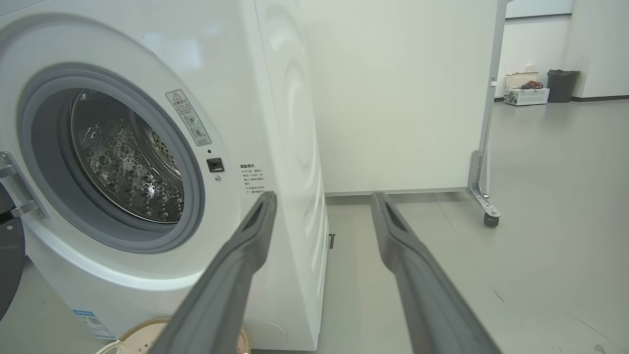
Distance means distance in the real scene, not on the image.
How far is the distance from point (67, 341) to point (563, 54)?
15.472ft

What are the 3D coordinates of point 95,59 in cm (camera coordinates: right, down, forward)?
(-27.6, -17.5, 29.4)

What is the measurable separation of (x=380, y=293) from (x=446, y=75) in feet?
2.383

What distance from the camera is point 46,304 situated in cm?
74.1

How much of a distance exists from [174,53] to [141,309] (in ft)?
1.661

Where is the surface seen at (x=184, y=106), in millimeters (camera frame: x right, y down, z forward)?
(-168, -118, 314)

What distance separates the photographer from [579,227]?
76.0cm

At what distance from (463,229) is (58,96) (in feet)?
3.535

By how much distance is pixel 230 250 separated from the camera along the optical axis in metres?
0.078

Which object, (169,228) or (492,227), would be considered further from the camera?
(492,227)

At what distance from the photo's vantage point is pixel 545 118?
2.013 m

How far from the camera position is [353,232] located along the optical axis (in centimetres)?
91.1

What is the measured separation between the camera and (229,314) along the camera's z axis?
0.060 meters

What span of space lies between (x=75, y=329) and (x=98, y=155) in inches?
19.52

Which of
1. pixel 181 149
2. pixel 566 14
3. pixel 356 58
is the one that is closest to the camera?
pixel 181 149

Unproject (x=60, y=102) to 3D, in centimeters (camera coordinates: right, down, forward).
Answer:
(-41.1, -15.5, 37.4)

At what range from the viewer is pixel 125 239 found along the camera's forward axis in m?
0.443

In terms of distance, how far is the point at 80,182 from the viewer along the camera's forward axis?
1.509 ft

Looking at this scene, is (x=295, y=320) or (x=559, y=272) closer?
(x=295, y=320)

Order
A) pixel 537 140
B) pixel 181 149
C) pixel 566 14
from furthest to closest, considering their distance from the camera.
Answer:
pixel 566 14
pixel 537 140
pixel 181 149

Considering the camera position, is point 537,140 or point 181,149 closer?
point 181,149

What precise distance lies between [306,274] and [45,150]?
1.667 ft

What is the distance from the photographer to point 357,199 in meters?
1.114
